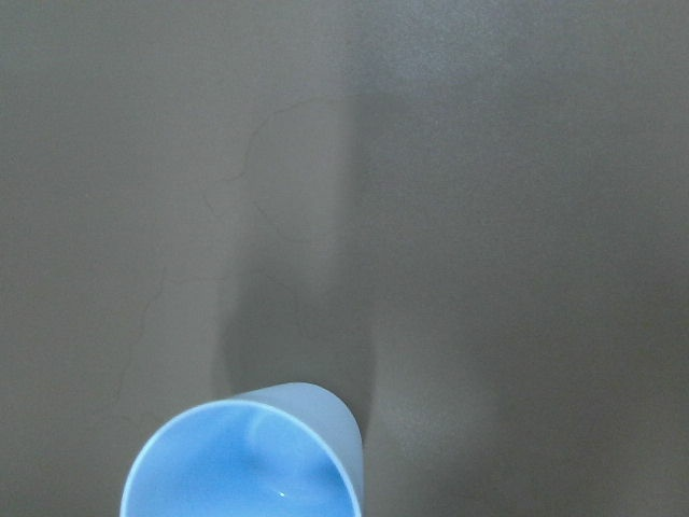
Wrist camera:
lens-to-spot at pixel (627,281) distance - 8.7 inches.
depth of the spot at pixel (665,487) - 8.4 inches.
the spot at pixel (278,100) to the spot at pixel (472,290) dist - 5.2 inches.
range to the spot at pixel (627,72) - 8.9 inches.
depth at the spot at pixel (278,100) - 9.8 inches.
the spot at pixel (296,181) distance to camera - 9.6 inches.
range to the spot at pixel (473,381) - 9.0 inches.
